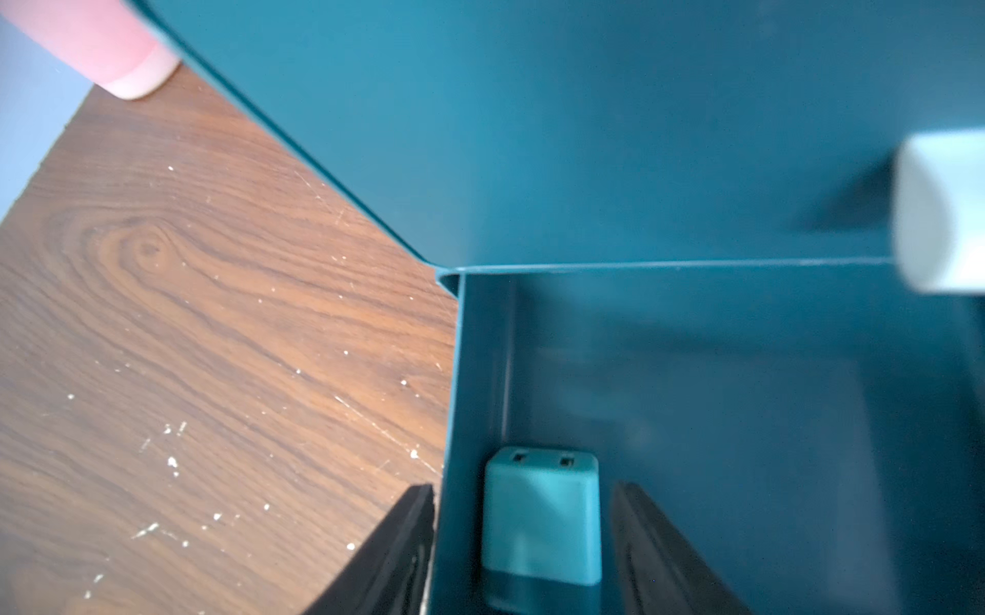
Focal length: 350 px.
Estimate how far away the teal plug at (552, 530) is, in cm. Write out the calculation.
Physical size ~ 4.0 cm
Edge pixels: (482, 530), (600, 530)
Size in pixels = 600 - 482 = 118 px
Distance from the camera = focal length * physical size / size in pixels = 350 * 4.0 / 118 = 11.9 cm
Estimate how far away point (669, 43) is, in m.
0.040
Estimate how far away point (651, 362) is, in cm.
14.9
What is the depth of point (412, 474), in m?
0.161
